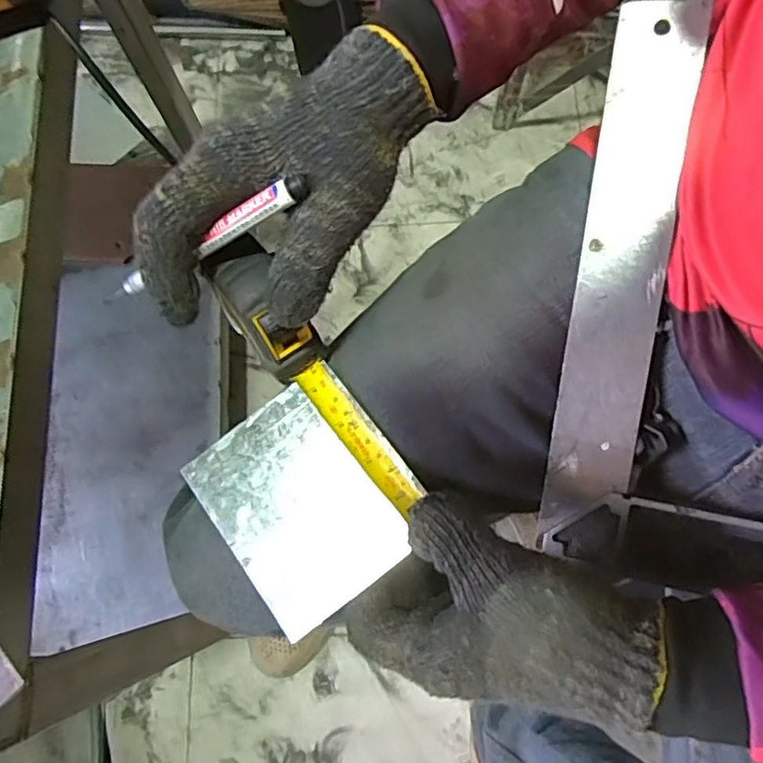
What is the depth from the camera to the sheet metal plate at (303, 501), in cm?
32.4
